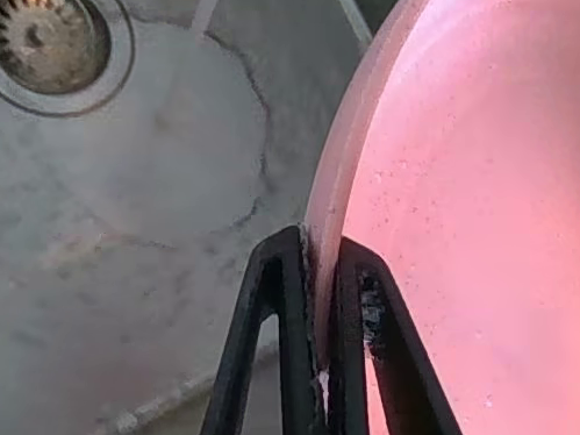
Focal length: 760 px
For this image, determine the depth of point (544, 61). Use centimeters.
Estimated at 18.3 cm.

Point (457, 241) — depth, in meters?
The depth is 0.173 m.

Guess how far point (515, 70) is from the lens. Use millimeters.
178 mm, roughly.

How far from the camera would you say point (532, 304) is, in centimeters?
The camera is 18.8 cm from point (532, 304).

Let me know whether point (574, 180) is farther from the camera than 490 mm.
Nope.

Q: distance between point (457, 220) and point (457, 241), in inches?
About 0.2 in, straight-line.

